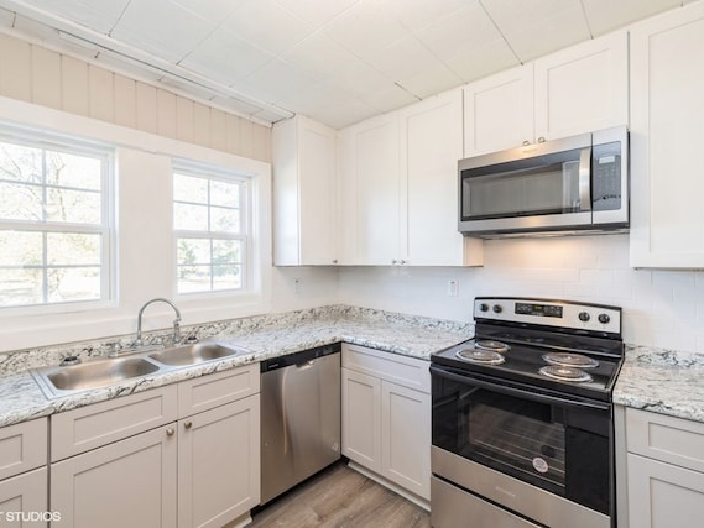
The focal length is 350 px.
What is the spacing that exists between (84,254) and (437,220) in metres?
2.07

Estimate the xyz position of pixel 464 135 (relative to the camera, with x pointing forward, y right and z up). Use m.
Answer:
(2.13, 0.68, 0.78)

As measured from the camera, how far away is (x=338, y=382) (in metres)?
2.36

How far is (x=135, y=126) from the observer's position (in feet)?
6.78

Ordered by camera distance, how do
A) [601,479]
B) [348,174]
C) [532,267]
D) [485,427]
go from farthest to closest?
[348,174] → [532,267] → [485,427] → [601,479]

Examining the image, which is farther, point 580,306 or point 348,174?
point 348,174

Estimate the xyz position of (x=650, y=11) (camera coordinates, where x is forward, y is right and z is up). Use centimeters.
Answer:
(152, 129, 109)

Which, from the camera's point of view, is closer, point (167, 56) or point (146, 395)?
point (146, 395)

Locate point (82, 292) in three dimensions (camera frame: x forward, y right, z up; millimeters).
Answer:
(1968, -1493, -158)

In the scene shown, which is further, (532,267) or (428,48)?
(532,267)

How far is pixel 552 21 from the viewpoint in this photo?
5.21ft

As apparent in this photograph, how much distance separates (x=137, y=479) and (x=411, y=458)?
1.36m

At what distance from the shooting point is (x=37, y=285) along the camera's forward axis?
184 cm

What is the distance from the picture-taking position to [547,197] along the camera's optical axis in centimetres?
175

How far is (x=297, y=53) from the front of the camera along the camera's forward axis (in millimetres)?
1839

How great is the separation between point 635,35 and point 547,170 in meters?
0.66

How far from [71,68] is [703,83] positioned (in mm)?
2930

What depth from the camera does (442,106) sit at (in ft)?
7.30

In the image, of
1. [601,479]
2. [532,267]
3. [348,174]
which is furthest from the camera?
[348,174]

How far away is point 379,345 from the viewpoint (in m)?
2.14

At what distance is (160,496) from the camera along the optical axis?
5.18ft

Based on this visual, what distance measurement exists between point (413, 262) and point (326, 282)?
104cm

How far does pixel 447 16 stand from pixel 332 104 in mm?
1021
